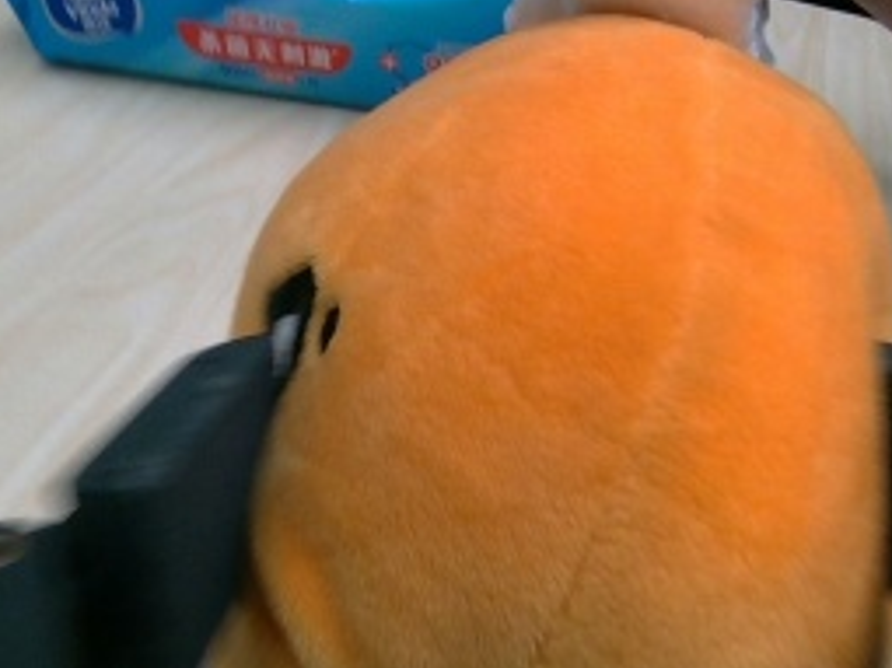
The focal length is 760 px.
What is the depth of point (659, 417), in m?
0.069
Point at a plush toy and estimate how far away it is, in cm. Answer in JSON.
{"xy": [568, 400], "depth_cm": 7.0}
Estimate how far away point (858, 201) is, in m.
0.090
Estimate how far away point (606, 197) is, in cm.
7.7
